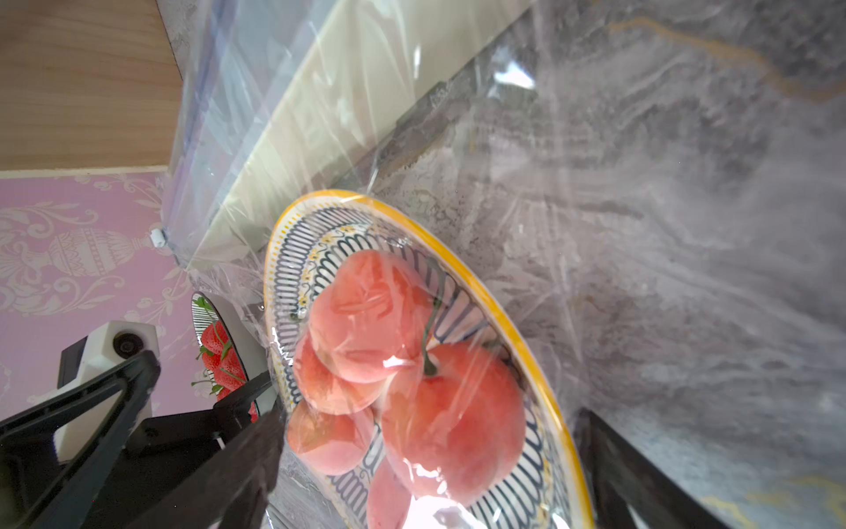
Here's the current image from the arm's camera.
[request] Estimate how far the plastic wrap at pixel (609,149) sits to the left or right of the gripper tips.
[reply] It comes to 5.4 centimeters to the right.
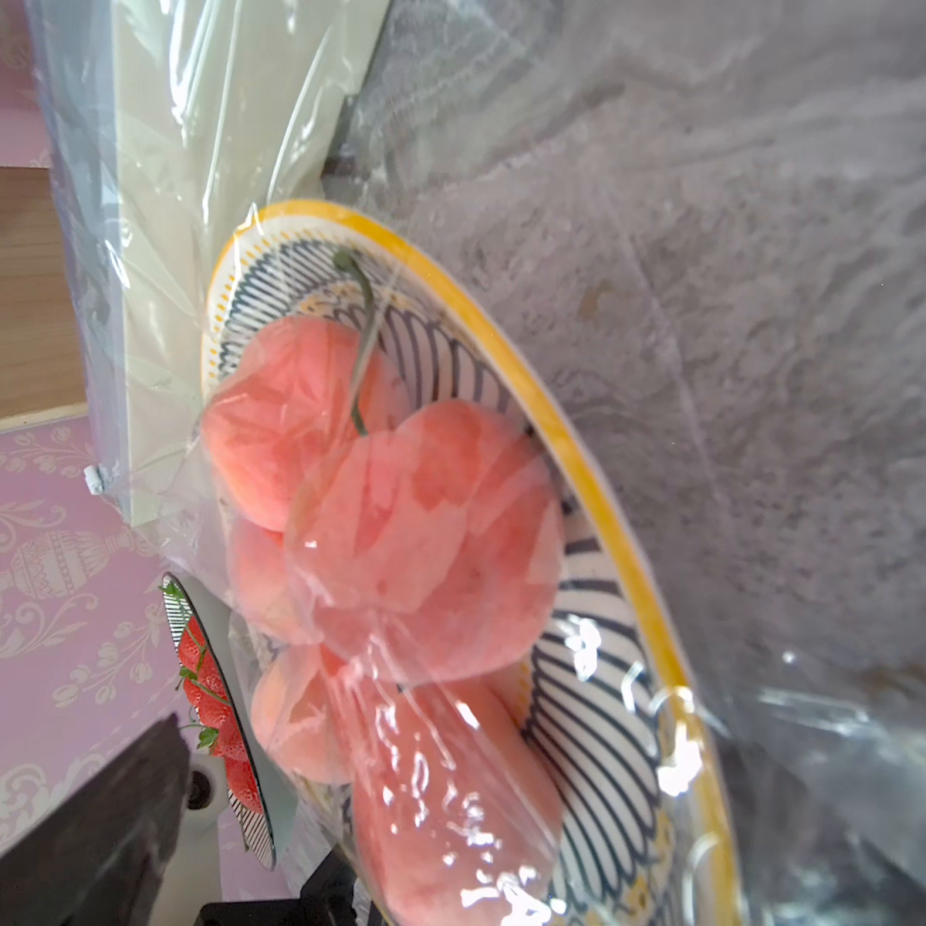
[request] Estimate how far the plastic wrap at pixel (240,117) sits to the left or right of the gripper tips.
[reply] It comes to 4.7 centimeters to the left.
